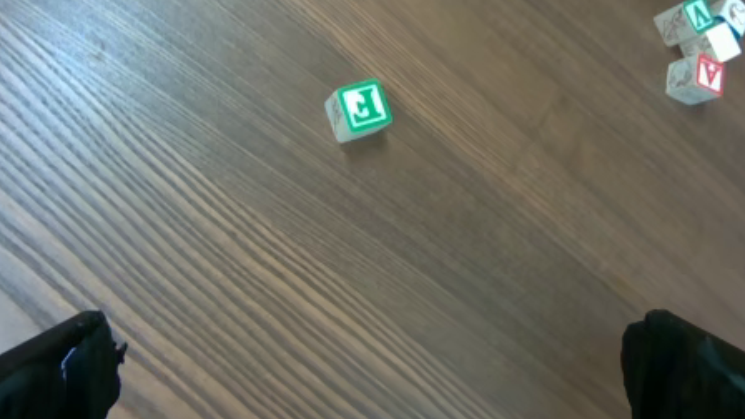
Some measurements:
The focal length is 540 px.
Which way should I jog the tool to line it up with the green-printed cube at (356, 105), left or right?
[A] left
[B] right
[A]
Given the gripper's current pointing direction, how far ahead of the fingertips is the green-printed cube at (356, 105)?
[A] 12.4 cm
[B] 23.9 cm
[B]
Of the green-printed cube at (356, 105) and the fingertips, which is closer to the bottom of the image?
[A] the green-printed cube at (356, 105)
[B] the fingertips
[B]
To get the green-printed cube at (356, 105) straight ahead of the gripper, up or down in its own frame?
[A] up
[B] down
[B]
